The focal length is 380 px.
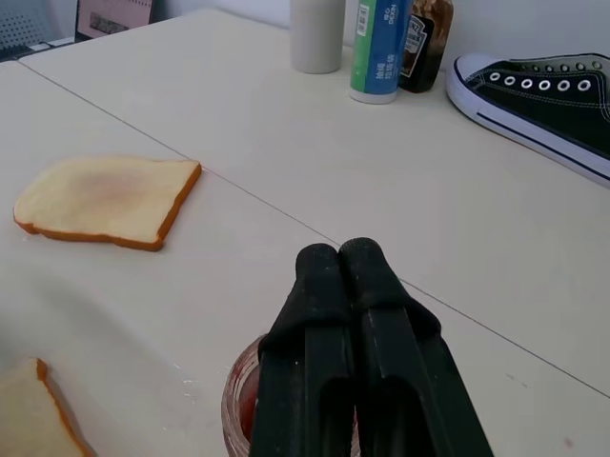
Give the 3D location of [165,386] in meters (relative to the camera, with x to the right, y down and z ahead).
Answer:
(-0.077, 0.089, 0.212)

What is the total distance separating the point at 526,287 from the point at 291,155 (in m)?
0.237

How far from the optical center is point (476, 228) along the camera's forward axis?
1.026ft

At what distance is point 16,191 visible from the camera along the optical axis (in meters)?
0.333

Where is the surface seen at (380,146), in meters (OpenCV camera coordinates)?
(0.084, -0.088, 0.401)

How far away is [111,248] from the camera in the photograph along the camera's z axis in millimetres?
285

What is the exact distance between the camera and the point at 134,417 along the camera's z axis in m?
0.199

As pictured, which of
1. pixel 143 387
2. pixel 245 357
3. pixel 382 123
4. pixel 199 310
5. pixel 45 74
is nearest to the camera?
pixel 245 357

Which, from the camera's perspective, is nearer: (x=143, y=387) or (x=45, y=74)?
(x=143, y=387)

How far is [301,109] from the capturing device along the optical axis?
0.457 meters

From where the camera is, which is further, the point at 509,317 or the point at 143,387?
the point at 509,317

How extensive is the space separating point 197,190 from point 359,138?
185mm

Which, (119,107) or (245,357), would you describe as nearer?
(245,357)

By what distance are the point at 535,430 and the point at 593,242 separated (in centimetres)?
18.2

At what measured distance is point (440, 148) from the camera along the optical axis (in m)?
0.402

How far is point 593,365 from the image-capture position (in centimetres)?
22.8

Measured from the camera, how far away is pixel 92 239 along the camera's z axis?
28.5 cm

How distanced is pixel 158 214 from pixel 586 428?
30.7 centimetres

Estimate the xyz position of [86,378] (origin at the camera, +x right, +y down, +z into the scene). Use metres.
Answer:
(-0.123, 0.086, 0.213)

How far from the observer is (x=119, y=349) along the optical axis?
8.90 inches

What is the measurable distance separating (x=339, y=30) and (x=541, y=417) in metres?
0.488

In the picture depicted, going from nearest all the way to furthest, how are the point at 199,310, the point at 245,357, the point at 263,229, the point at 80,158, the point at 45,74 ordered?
the point at 245,357 < the point at 199,310 < the point at 263,229 < the point at 80,158 < the point at 45,74

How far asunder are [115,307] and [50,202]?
0.125 meters
